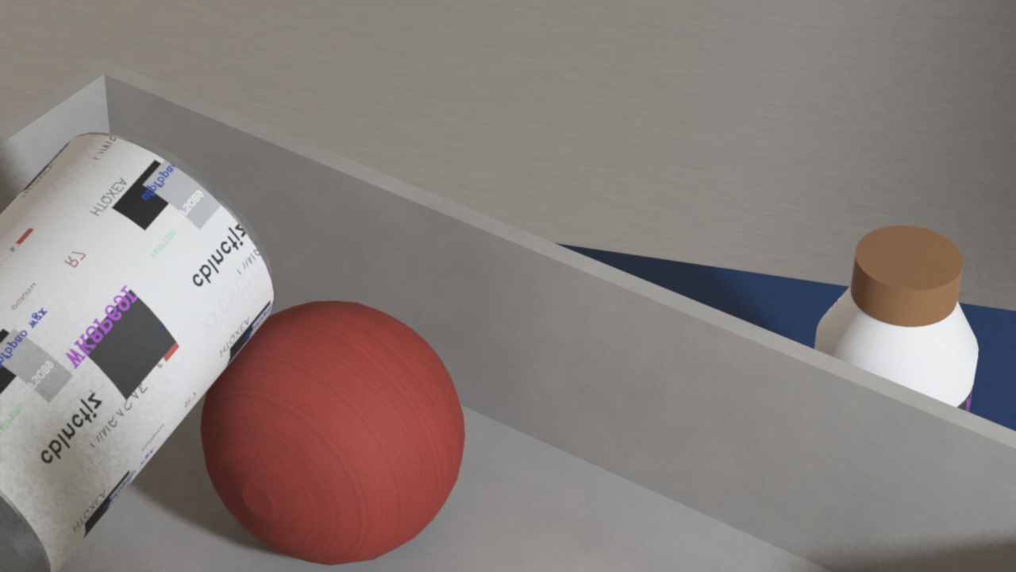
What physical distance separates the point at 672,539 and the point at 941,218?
1.275m

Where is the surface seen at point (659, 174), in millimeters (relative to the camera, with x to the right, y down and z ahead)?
(122, -90, 2022)

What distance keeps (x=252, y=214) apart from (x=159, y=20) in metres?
1.423

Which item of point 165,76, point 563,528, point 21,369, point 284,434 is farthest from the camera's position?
point 165,76

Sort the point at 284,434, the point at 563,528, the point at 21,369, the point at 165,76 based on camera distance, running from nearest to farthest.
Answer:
1. the point at 21,369
2. the point at 284,434
3. the point at 563,528
4. the point at 165,76

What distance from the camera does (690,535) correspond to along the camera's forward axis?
29.47 inches

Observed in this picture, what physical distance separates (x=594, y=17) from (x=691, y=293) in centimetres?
138.4

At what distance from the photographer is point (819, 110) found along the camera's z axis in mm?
2100

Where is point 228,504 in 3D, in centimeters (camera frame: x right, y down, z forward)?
(-8.0, 6.2, 71.5)

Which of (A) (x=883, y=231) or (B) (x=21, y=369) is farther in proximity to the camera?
(A) (x=883, y=231)

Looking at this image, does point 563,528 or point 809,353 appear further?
point 563,528

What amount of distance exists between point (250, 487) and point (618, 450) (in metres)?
0.123

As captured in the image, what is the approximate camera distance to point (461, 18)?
2.205 m

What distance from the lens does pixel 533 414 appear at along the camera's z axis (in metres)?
0.776

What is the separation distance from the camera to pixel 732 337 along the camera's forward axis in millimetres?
711

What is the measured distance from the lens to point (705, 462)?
2.441 feet

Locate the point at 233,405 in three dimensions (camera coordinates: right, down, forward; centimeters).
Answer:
(-7.6, 3.3, 69.9)

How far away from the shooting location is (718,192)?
200.3 centimetres

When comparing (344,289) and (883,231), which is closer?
(883,231)

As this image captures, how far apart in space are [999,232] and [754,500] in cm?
127.1

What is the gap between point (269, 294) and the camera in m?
0.693

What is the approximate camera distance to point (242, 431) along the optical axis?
696 mm
